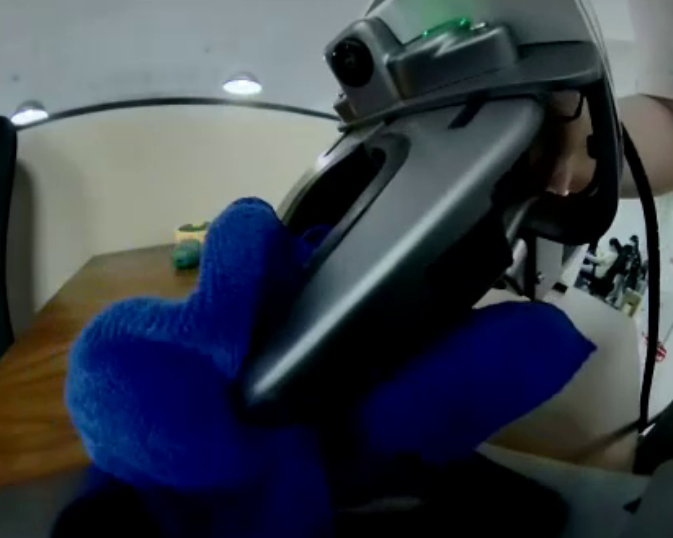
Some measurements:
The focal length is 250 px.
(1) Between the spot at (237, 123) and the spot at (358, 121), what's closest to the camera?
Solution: The spot at (358, 121).
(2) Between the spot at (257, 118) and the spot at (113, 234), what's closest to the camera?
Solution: The spot at (113, 234).
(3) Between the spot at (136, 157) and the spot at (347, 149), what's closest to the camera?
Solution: The spot at (347, 149).
